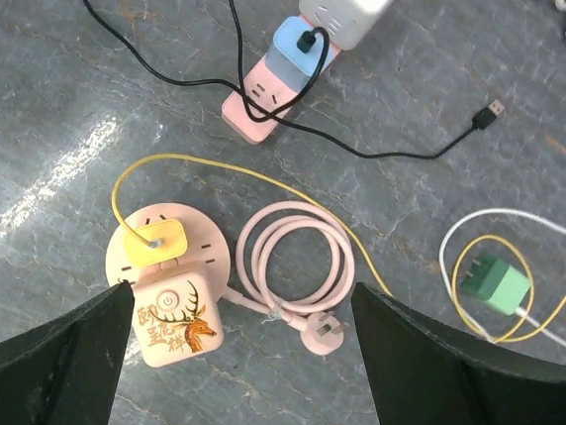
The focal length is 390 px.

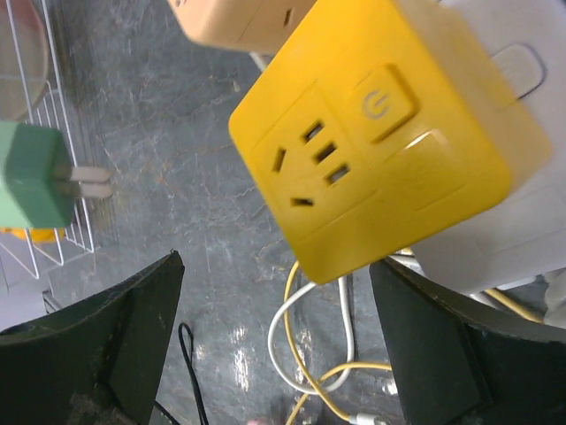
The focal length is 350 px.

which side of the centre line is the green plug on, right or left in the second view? left
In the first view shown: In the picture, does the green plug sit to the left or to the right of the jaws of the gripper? right
